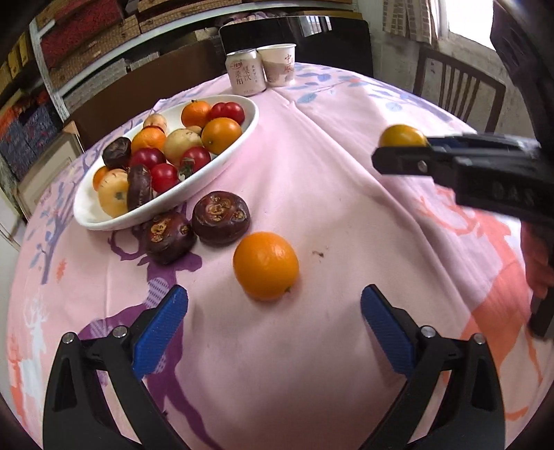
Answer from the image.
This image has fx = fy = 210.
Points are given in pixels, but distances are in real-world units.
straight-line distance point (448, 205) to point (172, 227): 220 millimeters.
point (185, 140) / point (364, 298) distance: 196 millimeters.
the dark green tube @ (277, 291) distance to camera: No dark green tube in this image.
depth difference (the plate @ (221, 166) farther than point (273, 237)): 51 millimeters.
